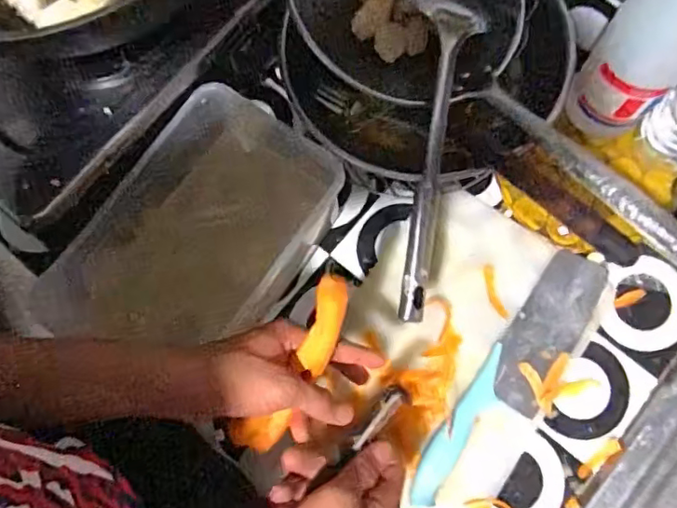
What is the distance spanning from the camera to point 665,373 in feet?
1.576

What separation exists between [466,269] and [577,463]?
0.188m

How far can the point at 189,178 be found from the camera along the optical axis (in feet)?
1.765

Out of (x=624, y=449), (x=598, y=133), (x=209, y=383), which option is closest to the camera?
(x=209, y=383)

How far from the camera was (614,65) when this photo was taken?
432 millimetres

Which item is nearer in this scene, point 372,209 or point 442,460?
point 442,460

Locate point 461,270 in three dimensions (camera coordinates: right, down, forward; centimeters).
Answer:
(11.4, 1.5, 51.9)

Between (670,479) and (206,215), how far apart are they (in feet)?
1.531

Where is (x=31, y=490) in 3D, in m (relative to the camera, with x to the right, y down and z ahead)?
(-0.155, 0.120, 0.299)

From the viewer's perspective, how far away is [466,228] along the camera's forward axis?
1.735ft

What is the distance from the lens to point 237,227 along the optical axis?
1.843ft

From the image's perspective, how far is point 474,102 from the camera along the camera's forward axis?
464 mm

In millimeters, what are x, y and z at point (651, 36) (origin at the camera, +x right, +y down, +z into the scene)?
(227, -157, 396)

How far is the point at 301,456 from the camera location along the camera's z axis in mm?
396

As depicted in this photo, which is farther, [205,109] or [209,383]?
[205,109]

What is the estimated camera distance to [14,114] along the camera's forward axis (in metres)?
0.474

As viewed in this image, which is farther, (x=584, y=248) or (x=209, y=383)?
(x=584, y=248)

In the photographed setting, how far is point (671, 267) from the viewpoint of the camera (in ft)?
1.640

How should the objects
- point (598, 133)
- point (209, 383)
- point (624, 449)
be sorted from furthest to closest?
point (598, 133)
point (624, 449)
point (209, 383)

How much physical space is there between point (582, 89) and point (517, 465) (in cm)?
33.5

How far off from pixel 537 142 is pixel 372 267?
0.612 ft

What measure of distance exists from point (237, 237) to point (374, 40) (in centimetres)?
22.6

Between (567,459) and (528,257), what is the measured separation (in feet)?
0.578
